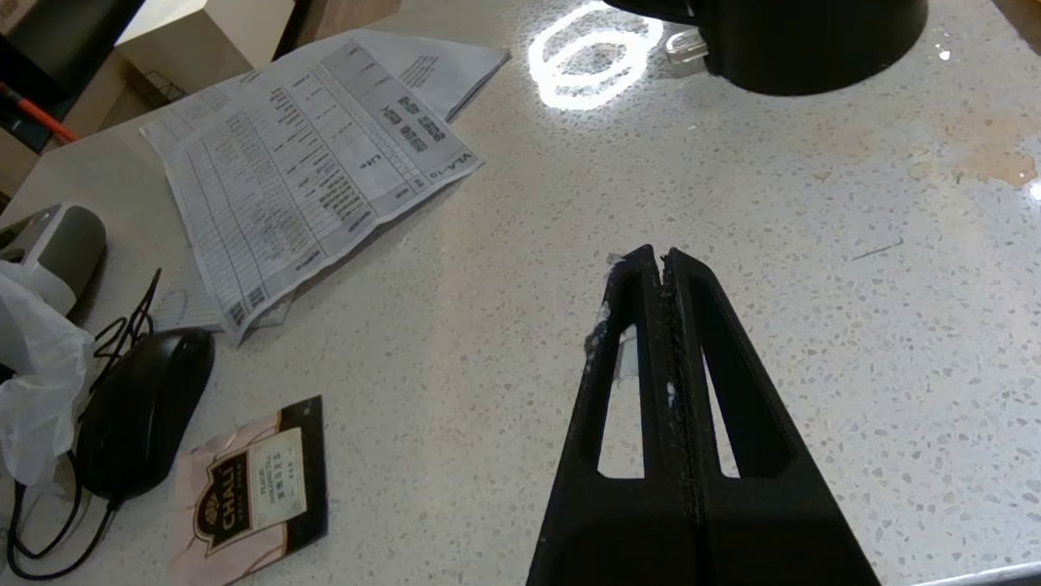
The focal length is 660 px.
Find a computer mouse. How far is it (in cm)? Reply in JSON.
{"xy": [135, 418], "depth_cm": 38.3}
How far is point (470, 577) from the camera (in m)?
0.294
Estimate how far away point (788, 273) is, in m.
0.330
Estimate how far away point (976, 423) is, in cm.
26.4
